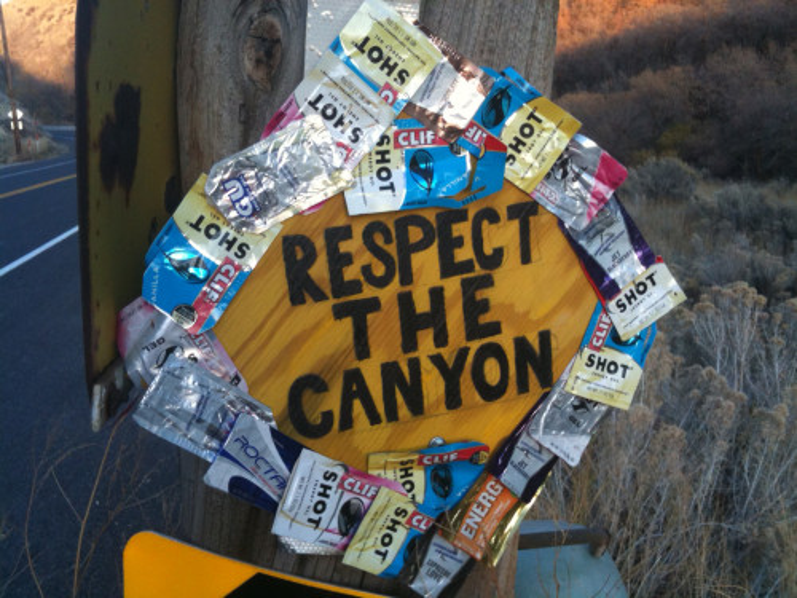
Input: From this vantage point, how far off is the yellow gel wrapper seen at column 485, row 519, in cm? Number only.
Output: 79.1
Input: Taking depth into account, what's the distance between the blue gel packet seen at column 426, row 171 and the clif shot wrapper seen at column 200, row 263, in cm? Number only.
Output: 16.1
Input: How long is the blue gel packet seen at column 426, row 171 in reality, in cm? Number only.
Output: 10.1
